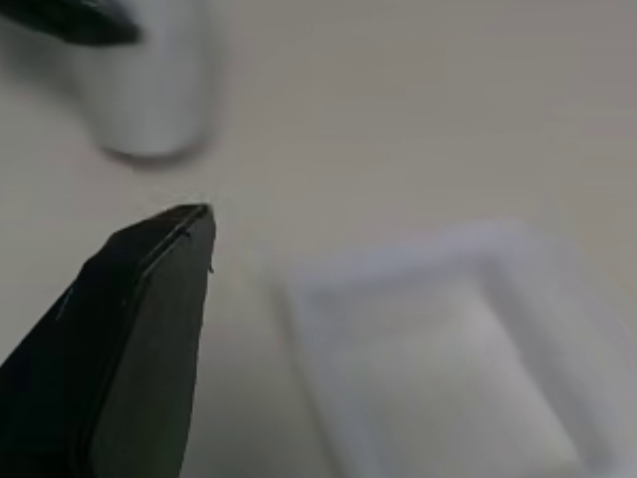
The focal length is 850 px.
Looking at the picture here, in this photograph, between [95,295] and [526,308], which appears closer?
[95,295]

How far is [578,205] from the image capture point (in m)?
0.379

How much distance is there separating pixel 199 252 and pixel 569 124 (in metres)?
0.339

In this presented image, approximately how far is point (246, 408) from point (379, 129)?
16.8 cm

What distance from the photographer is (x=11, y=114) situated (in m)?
0.391

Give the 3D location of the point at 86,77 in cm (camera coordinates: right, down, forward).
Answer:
(-9.3, -6.5, 34.6)

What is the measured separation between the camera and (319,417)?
0.292 meters

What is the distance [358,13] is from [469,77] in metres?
0.080

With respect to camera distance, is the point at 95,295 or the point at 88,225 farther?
the point at 88,225

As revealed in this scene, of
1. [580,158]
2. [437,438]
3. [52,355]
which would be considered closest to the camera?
[52,355]

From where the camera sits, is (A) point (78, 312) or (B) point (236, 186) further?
(B) point (236, 186)

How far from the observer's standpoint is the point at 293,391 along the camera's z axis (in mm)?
298

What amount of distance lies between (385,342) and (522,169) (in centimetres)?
12.7

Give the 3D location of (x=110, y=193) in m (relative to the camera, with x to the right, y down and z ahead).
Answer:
(-0.086, -0.019, 0.360)

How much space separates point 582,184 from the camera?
0.391m

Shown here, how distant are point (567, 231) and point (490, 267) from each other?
0.063 metres

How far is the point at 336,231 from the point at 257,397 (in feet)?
0.285

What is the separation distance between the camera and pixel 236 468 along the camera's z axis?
10.90 inches

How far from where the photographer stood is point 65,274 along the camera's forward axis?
328mm

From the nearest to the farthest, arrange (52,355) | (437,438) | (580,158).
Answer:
(52,355) → (437,438) → (580,158)

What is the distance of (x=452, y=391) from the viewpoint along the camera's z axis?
11.94 inches

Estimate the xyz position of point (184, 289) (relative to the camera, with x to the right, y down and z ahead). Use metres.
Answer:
(-0.018, 0.007, 0.114)

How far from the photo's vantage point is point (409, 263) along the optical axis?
1.088ft
